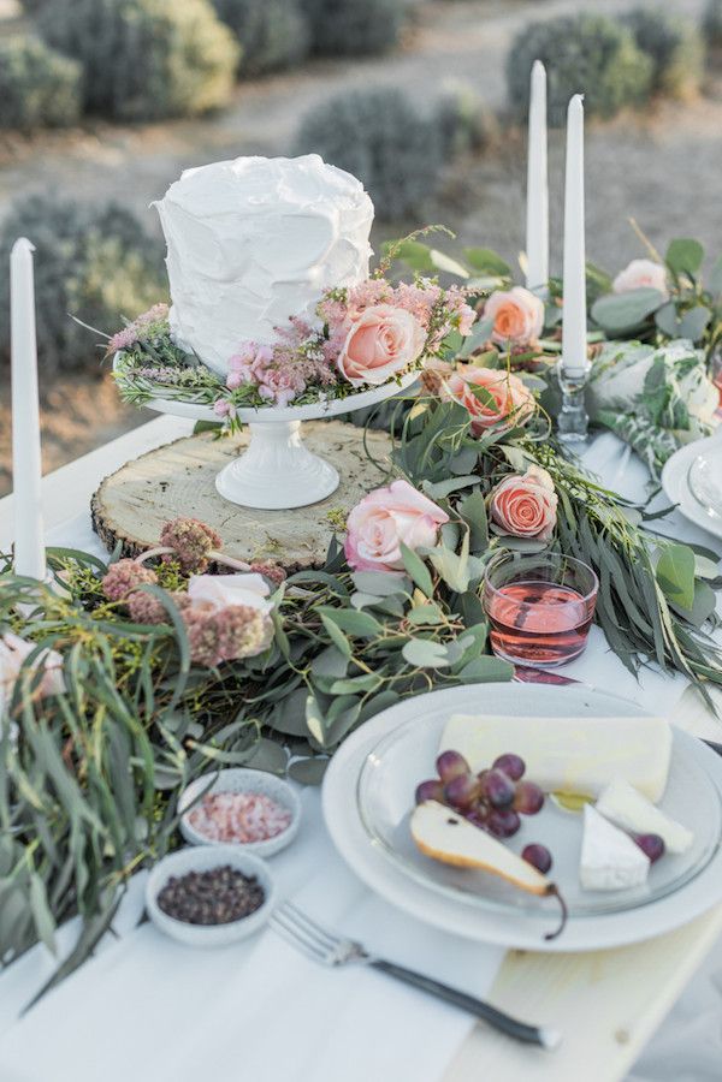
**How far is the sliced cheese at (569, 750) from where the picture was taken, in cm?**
~128.3 cm

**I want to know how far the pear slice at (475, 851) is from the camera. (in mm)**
~1191 mm

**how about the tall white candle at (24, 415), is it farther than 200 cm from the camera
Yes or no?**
no

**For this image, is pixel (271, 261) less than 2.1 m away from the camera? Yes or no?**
yes

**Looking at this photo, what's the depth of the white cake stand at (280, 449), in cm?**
~170.1 cm

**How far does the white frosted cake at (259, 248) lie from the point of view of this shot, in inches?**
~61.2 in

